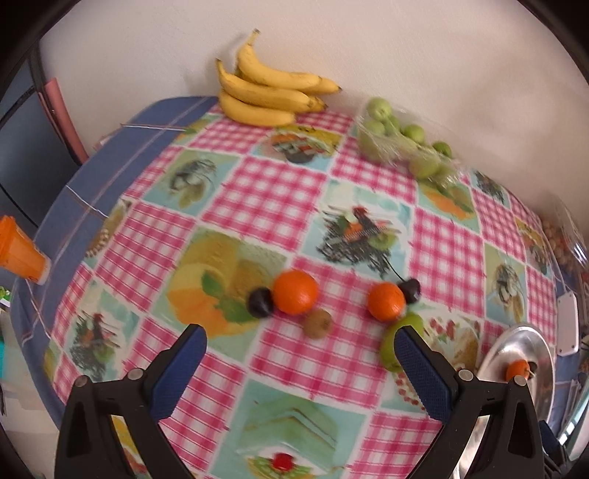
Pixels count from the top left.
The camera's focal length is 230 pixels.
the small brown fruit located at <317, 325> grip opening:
2.5 cm
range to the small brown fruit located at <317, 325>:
17.8 cm
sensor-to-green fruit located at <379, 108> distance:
27.7 cm
